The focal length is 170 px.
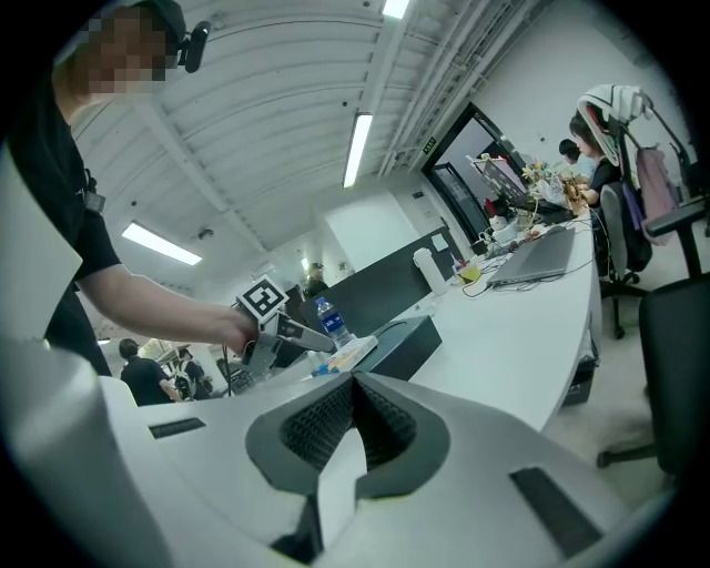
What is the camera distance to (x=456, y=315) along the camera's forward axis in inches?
15.70

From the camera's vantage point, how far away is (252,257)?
3.495m

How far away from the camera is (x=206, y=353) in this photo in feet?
9.601

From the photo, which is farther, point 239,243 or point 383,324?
point 239,243

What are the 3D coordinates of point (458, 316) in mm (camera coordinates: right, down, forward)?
(263, 81, 386)

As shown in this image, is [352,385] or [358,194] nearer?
[352,385]

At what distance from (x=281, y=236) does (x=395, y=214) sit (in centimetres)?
239.2

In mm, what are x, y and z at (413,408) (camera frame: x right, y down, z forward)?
(25, 54, 62)

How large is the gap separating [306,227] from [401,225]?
207.2cm

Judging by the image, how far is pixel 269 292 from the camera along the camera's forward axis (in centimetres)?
27.3

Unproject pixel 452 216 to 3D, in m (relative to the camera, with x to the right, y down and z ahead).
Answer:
(2.103, -1.487, 3.220)

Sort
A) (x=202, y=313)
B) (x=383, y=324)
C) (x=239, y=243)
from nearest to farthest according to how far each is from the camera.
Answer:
(x=202, y=313)
(x=383, y=324)
(x=239, y=243)

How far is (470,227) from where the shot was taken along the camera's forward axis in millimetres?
3067

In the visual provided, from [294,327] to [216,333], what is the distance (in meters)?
0.128

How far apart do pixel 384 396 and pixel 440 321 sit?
0.418 meters

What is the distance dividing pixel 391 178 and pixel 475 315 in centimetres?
356.1

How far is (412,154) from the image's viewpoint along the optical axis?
2.826 m

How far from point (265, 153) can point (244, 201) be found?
0.704 m

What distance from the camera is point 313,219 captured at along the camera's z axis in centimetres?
340.1

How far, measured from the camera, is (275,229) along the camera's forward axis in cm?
300.6

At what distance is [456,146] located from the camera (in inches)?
101.46

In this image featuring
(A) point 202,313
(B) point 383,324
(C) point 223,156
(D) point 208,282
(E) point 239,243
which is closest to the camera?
(A) point 202,313

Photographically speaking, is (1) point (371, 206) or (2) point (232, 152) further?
(1) point (371, 206)
